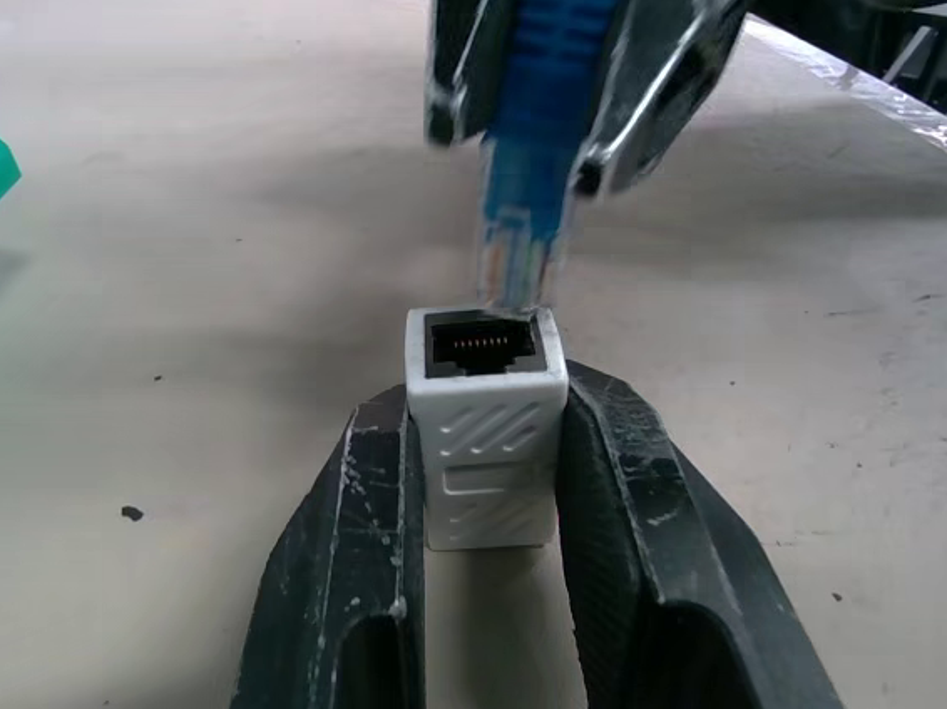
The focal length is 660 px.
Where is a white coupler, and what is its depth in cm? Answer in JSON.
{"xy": [486, 427], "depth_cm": 8.4}
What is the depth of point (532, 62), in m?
0.07
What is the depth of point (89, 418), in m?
0.12
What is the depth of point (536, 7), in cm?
7.2
